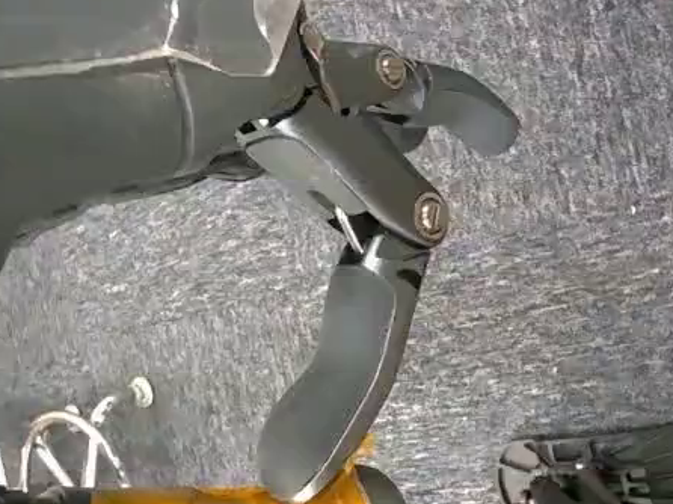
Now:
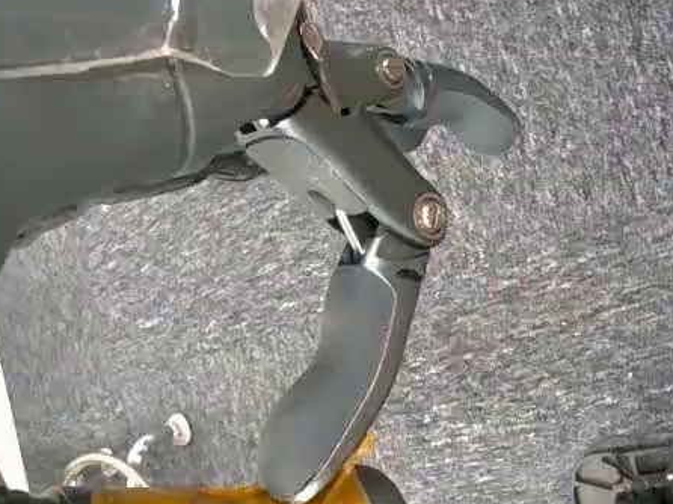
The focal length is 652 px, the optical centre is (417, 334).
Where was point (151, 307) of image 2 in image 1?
[117, 273]
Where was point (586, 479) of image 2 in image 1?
[509, 462]
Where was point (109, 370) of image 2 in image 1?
[76, 330]
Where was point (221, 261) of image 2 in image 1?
[185, 234]
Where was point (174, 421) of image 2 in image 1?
[137, 384]
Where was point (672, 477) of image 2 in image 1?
[580, 466]
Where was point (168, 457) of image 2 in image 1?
[130, 418]
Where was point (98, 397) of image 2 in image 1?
[66, 356]
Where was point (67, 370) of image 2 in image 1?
[35, 327]
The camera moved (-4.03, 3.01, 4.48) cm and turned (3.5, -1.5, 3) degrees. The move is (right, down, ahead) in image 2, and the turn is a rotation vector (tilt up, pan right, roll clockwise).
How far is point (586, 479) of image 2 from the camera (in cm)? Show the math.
Match in image 1: (509, 462)
Lens distortion: small
Corrected for the turn = (509, 462) rotated by (-3.5, 1.5, -3) degrees = (536, 499)
Disparity in x = 536 − 586 = -50 px
Pixels from centre = 536 − 417 = 119 px
Depth = (focal length × move right − pixels from centre × move ahead) ÷ disparity = (652 × (-4.03) − 119 × 4.48) ÷ (-50) = (-2627.56 − 533.12) ÷ (-50) = -3160.68 ÷ (-50) = 63.2 cm
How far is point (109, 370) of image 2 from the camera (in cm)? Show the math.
Match in image 1: (76, 330)
Lens distortion: small
Corrected for the turn = (76, 330) rotated by (-3.5, 1.5, -3) degrees = (98, 387)
Disparity in y = 387 − 370 = 17 px
Pixels from centre = 387 − 334 = 53 px
Depth = (focal length × move down − pixels from centre × move ahead) ÷ disparity = (652 × 3.01 − 53 × 4.48) ÷ 17 = (1962.52 − 237.44) ÷ 17 = 1725.08 ÷ 17 = 101.5 cm
